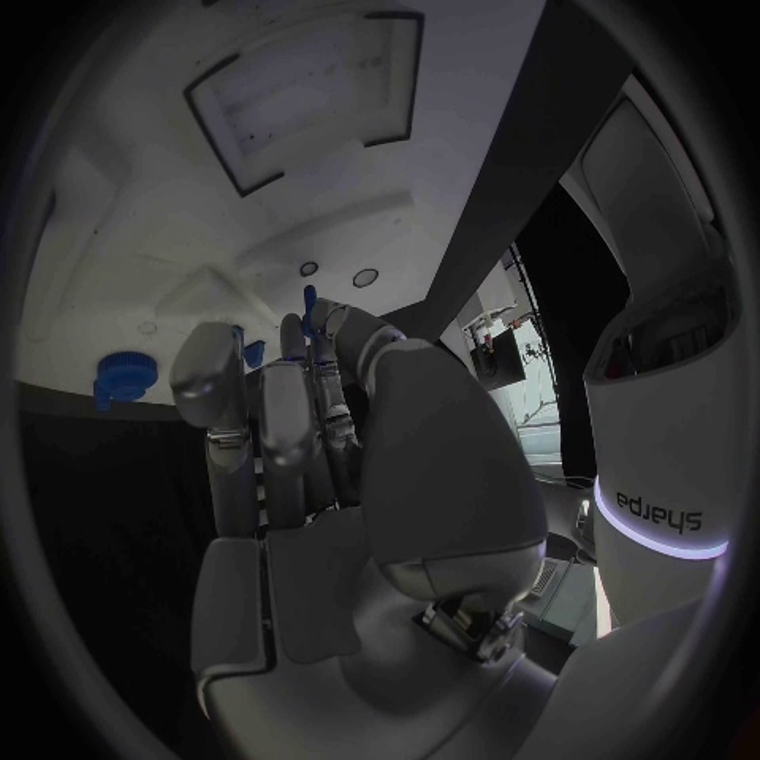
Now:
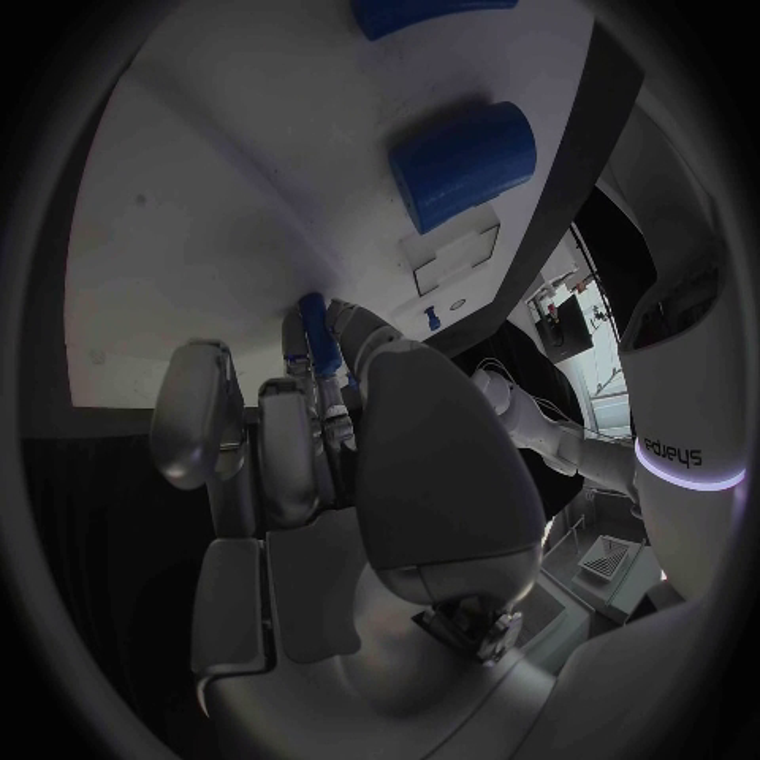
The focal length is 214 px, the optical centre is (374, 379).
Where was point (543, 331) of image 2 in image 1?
[477, 360]
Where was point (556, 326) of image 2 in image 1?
[490, 356]
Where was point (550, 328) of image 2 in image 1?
[484, 357]
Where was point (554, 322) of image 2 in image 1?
[489, 352]
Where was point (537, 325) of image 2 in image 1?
[472, 353]
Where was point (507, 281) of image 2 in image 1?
[446, 269]
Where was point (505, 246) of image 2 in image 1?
[447, 182]
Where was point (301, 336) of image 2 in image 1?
moved
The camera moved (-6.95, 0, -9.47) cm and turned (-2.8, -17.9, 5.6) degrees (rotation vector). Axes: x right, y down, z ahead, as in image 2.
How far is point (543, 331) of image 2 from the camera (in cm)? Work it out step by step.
In image 1: (477, 360)
Lens distortion: too large to triangulate
Estimated depth ≈ 141.6 cm
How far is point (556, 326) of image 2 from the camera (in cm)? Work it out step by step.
In image 1: (490, 356)
Lens distortion: too large to triangulate
Estimated depth ≈ 132.9 cm
